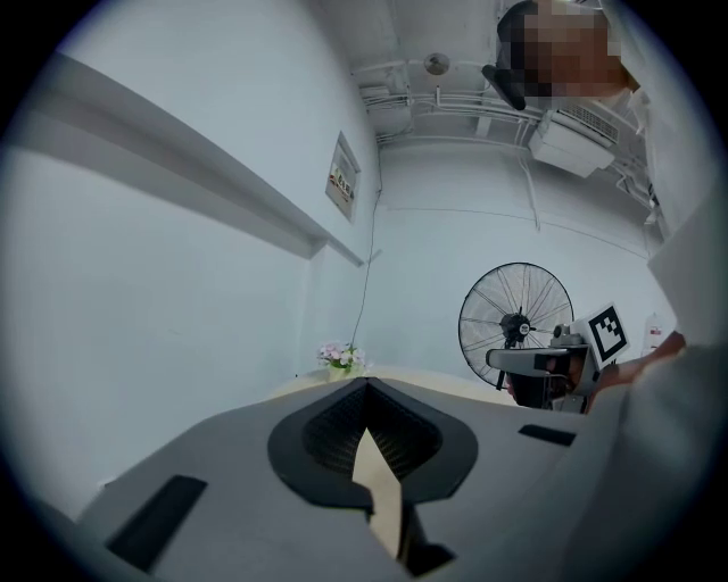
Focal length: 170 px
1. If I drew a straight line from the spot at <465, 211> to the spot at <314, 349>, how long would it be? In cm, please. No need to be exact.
Roughly 185 cm
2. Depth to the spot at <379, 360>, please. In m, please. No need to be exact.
Roughly 1.62 m
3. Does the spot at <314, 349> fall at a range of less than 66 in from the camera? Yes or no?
Yes
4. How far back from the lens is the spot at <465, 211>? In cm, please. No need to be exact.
Roughly 149 cm
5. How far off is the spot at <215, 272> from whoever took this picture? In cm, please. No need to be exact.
Roughly 51 cm
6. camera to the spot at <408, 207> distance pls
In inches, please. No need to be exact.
Roughly 66 in
